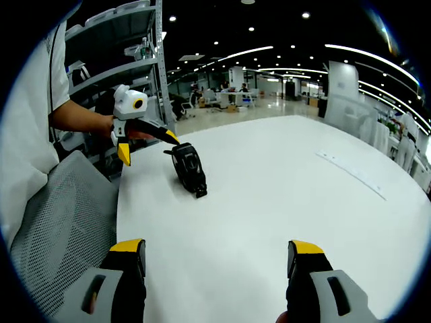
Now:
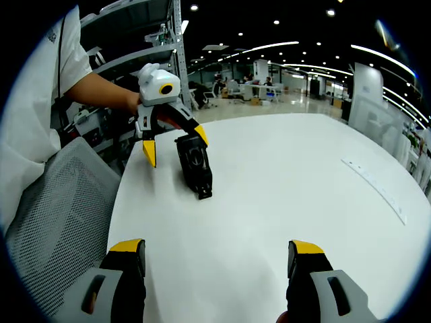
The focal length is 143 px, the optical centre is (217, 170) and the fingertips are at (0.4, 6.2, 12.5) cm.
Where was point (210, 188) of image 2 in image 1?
[204, 187]
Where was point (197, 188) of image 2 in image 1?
[194, 189]
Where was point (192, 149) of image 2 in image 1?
[187, 155]
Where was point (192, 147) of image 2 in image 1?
[187, 154]
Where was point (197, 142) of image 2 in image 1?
[191, 149]
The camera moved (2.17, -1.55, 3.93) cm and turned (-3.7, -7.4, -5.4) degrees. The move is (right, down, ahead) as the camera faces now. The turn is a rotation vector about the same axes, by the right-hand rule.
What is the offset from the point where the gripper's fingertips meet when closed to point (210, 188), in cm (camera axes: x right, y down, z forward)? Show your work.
Match in image 1: (204, 187)
Lens distortion: too large to triangulate
Depth by eye ~ 24.1 cm
Right of the camera ~ -1.3 cm
Down from the camera ~ 2.9 cm
Offset = (right, down, depth) - fingertips = (-1.3, 2.9, 24.1) - (0.4, 6.2, 12.5) = (-1.7, -3.3, 11.6) cm
If I closed now, would that point be between the fingertips? no
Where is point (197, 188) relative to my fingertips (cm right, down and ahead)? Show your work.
Match in image 1: (194, 189)
Lens distortion: too large to triangulate
Depth by eye ~ 24.0 cm
Right of the camera = (x - centre x) * depth / focal length = (197 - 217) * 24.0 / 143 = -3.4 cm
Down from the camera = (y - centre y) * depth / focal length = (188 - 170) * 24.0 / 143 = 3.0 cm
Offset = (right, down, depth) - fingertips = (-3.4, 3.0, 24.0) - (0.4, 6.2, 12.5) = (-3.8, -3.2, 11.5) cm
If I closed now, would that point be between the fingertips? no
